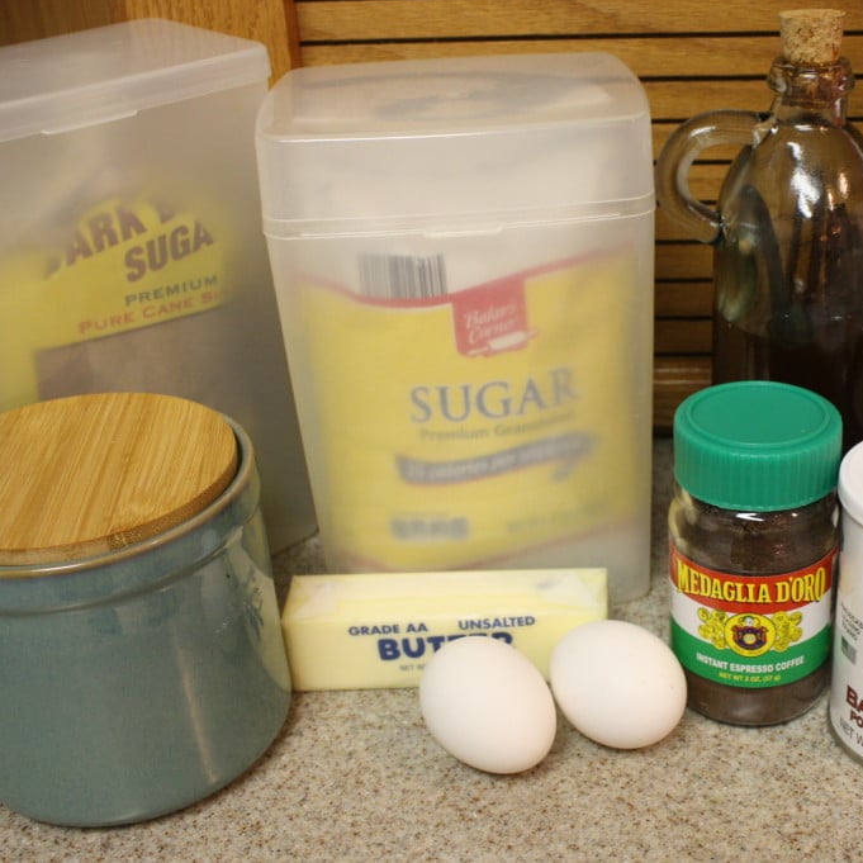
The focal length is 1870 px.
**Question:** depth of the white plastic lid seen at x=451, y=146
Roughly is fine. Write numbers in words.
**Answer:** Sixty-four centimetres.

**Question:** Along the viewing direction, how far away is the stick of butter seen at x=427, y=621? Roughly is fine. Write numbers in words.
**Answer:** Sixty-eight centimetres.

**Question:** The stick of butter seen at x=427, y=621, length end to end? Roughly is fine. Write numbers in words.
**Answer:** Twelve centimetres.

